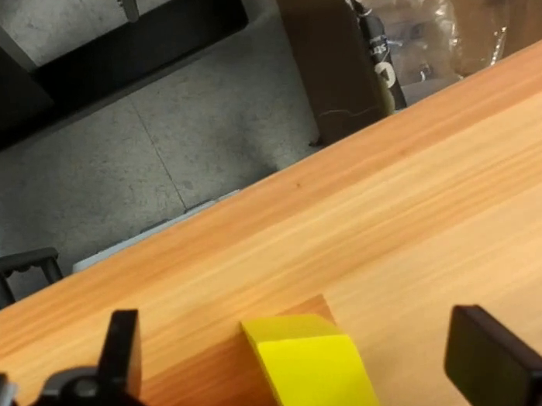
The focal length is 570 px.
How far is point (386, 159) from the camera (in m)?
0.209
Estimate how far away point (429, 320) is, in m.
0.212
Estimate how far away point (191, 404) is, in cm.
21.1
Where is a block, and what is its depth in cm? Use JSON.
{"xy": [328, 391], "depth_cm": 17.0}
